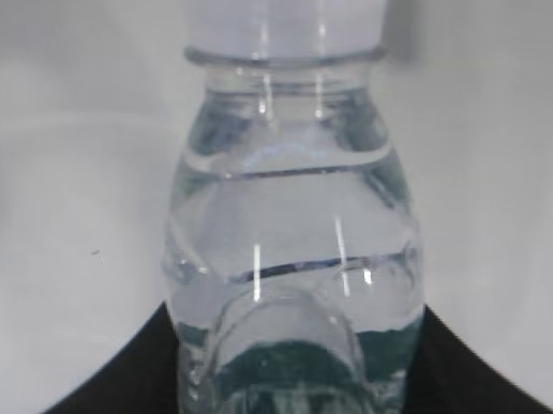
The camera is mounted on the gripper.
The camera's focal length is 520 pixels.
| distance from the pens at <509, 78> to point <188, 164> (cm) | Can't see any pens |
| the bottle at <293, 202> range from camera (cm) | 20.6 |
